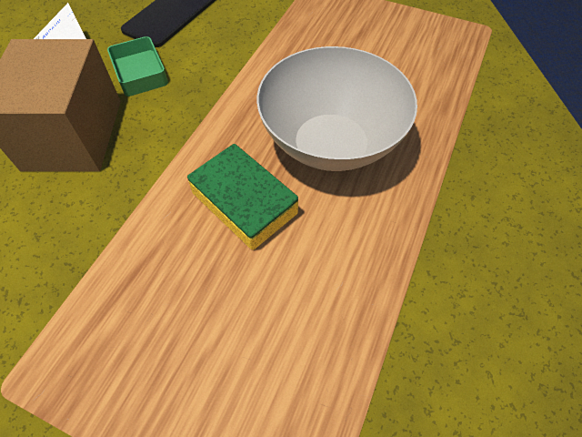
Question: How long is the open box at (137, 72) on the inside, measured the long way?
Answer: 77 mm

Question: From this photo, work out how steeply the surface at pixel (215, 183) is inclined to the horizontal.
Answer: 0 degrees

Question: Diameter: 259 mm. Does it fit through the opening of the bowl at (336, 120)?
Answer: no

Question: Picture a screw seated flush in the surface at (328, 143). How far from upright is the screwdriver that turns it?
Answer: 0 degrees

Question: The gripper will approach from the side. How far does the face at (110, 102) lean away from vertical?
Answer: 0 degrees

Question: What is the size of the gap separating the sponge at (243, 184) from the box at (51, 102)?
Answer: 114 mm

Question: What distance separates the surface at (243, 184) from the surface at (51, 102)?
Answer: 204 mm

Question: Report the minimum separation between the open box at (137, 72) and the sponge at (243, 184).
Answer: 165 mm

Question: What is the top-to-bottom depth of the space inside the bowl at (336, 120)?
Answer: 67 mm

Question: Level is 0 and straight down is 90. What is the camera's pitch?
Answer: 58 degrees

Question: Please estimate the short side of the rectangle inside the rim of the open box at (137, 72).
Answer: 56 mm

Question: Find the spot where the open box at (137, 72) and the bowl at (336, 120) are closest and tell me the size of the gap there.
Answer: 158 mm

